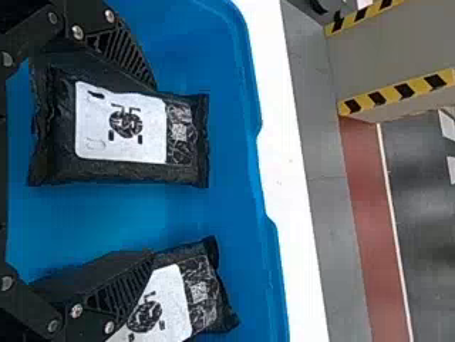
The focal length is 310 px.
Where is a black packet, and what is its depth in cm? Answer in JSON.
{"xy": [124, 150], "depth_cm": 22.8}
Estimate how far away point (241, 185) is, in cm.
27.6
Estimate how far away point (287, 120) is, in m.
0.46
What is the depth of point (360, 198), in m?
2.57
